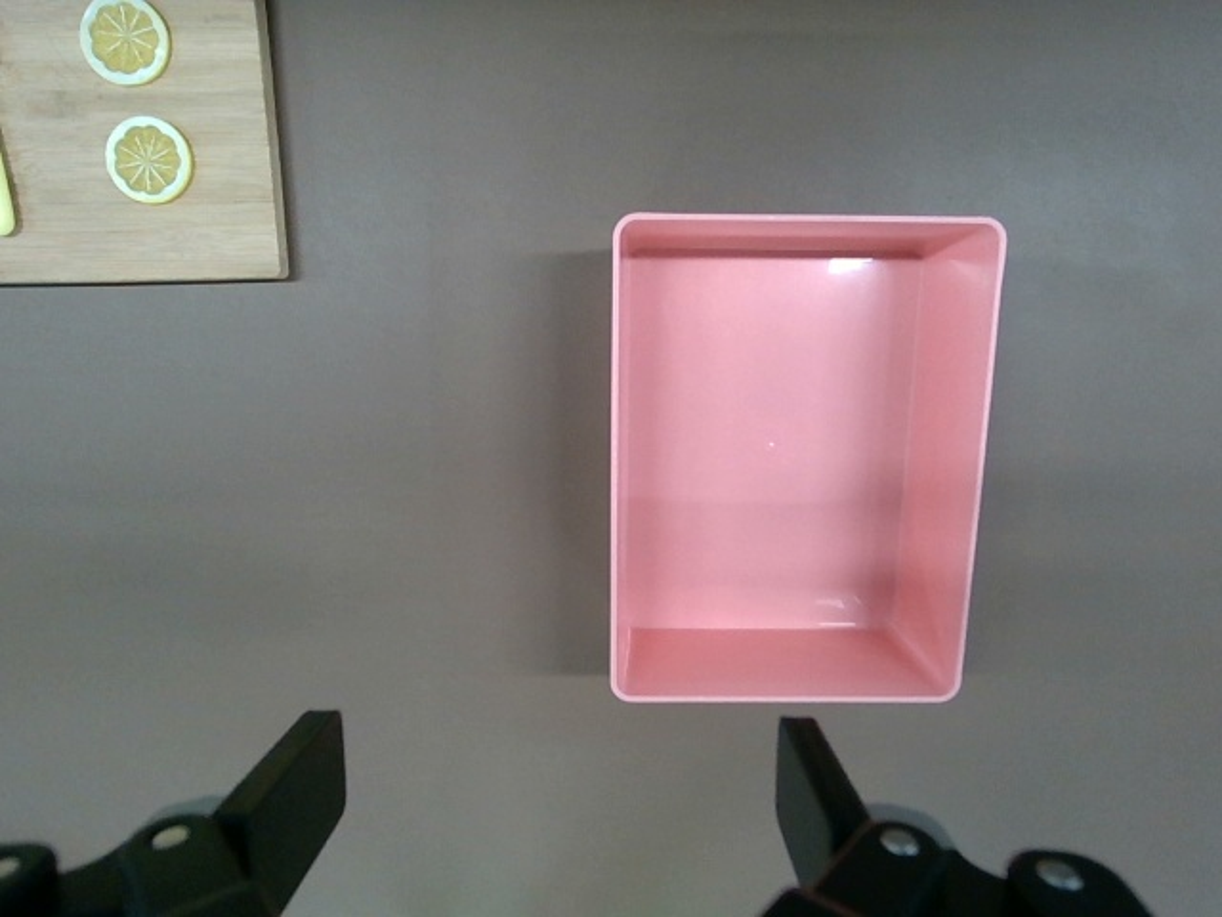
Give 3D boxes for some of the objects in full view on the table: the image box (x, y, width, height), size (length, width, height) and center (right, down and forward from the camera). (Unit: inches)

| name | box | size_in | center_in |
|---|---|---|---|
| pink plastic bin | [611, 214, 395, 487] | [12.7, 9.4, 3.7] | [4.8, 0.0, 20.6] |

